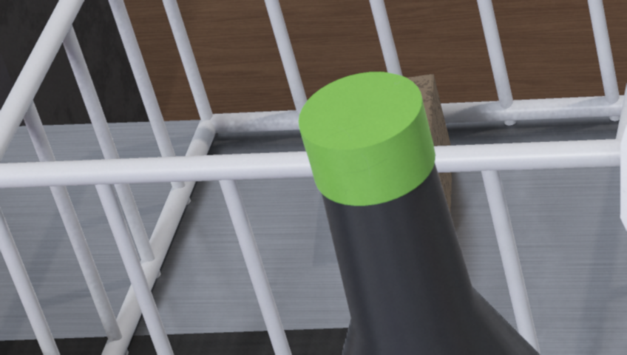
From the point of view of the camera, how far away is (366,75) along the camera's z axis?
53.5cm

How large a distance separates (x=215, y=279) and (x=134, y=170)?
179 millimetres

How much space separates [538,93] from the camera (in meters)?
2.470

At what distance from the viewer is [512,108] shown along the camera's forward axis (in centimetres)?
100.4

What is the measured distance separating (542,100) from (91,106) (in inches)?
8.32

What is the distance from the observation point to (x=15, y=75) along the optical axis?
7.343 feet

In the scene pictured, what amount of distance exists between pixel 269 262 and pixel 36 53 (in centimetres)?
15.8

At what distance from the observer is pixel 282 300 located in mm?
950

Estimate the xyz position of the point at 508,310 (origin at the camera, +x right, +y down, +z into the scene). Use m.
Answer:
(0.080, 0.055, 0.913)

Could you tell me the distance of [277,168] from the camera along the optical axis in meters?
0.784

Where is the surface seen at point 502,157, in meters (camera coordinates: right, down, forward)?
(0.065, -0.007, 0.758)

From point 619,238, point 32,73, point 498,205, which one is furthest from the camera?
point 619,238

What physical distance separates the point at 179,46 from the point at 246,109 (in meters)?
1.550

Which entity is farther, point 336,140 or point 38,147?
point 38,147

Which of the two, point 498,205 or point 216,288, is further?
point 216,288

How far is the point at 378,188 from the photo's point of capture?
1.707 ft

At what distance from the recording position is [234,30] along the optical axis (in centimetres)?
271.3

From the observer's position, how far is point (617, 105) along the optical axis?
3.243 feet

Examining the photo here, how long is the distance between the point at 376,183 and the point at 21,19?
1768mm

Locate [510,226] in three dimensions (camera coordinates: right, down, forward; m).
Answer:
(0.070, 0.017, 0.782)

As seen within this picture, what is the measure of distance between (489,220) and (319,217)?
0.260 ft

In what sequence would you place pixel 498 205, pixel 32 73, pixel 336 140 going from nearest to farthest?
pixel 336 140
pixel 498 205
pixel 32 73
